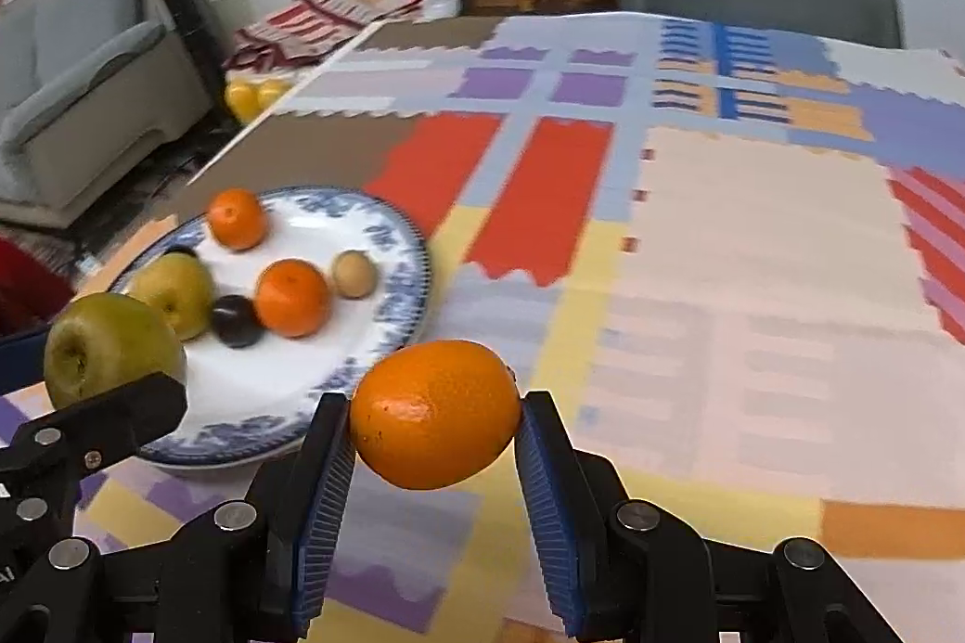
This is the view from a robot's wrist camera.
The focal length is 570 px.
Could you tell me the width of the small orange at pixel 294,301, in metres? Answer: approximately 0.042 m
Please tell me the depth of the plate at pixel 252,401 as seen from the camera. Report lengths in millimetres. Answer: approximately 266 mm
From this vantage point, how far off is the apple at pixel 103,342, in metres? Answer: approximately 0.149 m
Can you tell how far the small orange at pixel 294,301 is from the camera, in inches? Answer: approximately 11.1 in
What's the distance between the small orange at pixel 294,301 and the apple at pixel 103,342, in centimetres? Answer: approximately 13.5 cm
